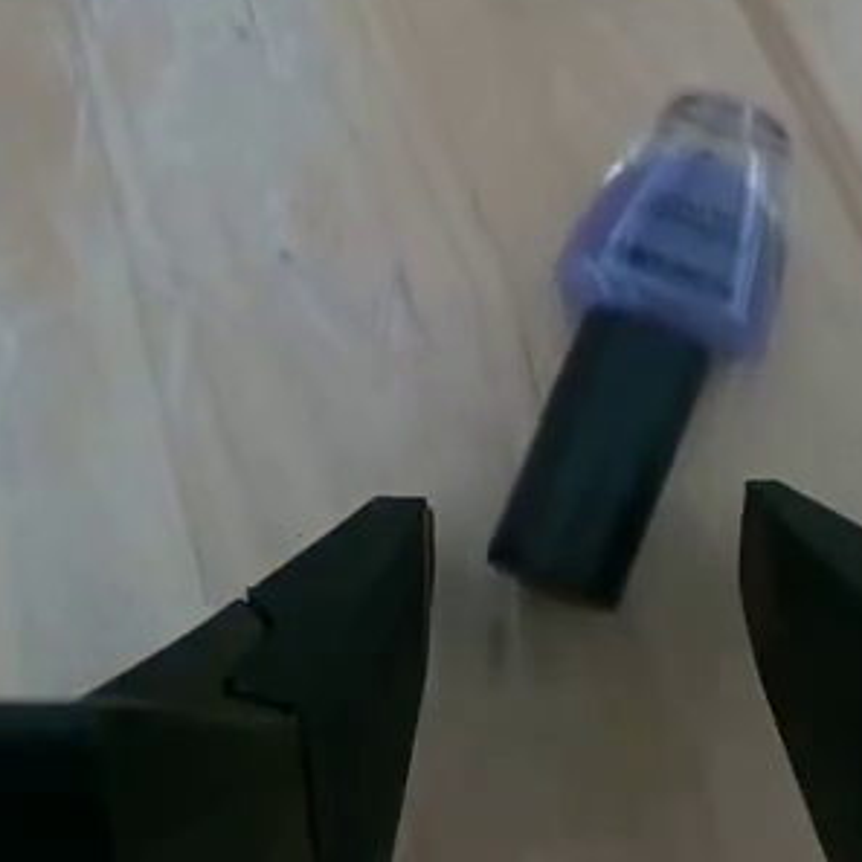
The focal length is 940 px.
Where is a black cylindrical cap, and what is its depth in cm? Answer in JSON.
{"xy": [625, 387], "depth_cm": 10.7}
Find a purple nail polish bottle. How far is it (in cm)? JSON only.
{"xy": [671, 265], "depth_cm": 10.9}
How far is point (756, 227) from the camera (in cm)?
11.6
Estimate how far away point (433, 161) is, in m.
0.13
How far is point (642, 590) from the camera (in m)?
0.11
